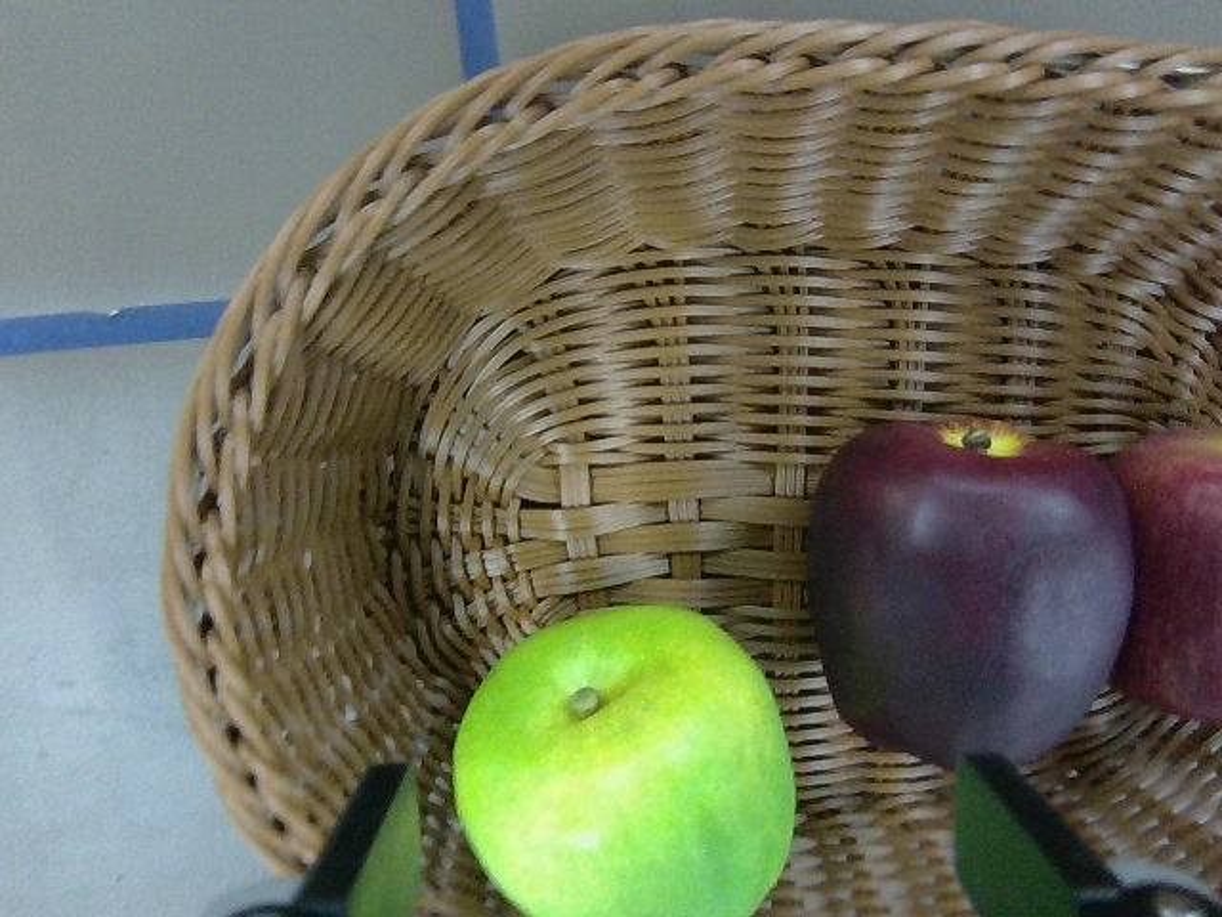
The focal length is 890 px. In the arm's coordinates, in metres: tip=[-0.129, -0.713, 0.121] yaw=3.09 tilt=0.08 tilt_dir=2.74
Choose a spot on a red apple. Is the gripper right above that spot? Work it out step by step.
Red apple: at (969, 549)
Where the gripper would land: (654, 687)
Error right in the picture ≈ 0.075 m
Error up in the picture ≈ 0.028 m
Picture right, in the arm's axes = (cos(yaw), sin(yaw)) = (cos(3.09), sin(3.09)) = (-0.999, 0.052)
Picture up, in the arm's axes = (-sin(yaw), cos(yaw)) = (-0.052, -0.999)
Move = error right · picture right + error up · picture up = 0.075 · (-0.999, 0.052) + 0.028 · (-0.052, -0.999) = (-0.076, -0.024) m
Goal = tip + move = (-0.129, -0.713) + (-0.076, -0.024) = (-0.205, -0.737) m
Distance to move = √((-0.076)² + (-0.024)²) = 0.080 m
Lined up (within 0.02 m)? 0.080 ≥ 0.02, so no
